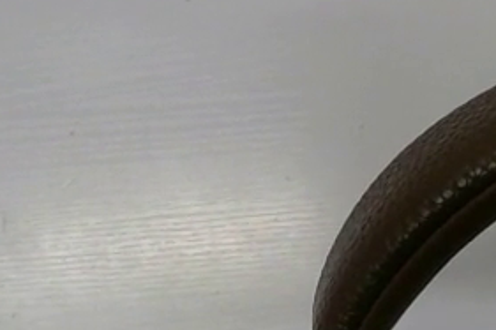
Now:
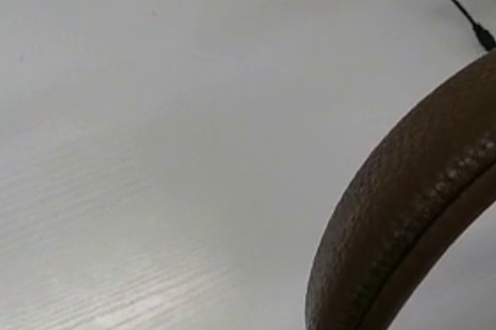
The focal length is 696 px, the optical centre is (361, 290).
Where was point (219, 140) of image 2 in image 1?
[365, 149]
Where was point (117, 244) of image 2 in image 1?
[221, 227]
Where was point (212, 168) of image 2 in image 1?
[347, 178]
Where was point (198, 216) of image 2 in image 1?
[315, 224]
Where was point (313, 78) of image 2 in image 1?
hidden
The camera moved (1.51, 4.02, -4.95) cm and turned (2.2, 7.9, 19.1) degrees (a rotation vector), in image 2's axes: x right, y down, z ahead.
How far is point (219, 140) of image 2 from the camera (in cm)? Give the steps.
In image 1: (365, 149)
Lens distortion: small
With the camera's turn undone = (365, 149) rotated by (-2.2, -7.9, -19.1) degrees = (228, 197)
Shift in y = 197 − 140 = 57 px
Pixels from centre = 197 − 290 = -93 px
Depth = (focal length × move down − pixels from centre × move ahead) / shift = (696 × 4.02 − (-93) × (-4.95)) / 57 = (2797.92 − 460.35) / 57 = 2337.57 / 57 = 41.0 cm
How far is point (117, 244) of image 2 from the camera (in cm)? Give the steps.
In image 1: (221, 227)
Lens distortion: small
With the camera's turn undone = (221, 227) rotated by (-2.2, -7.9, -19.1) degrees = (111, 319)
Shift in y = 319 − 244 = 75 px
Pixels from centre = 319 − 290 = 29 px
Depth = (focal length × move down − pixels from centre × move ahead) / shift = (696 × 4.02 − 29 × (-4.95)) / 75 = (2797.92 − (-143.55)) / 75 = 2941.47 / 75 = 39.2 cm
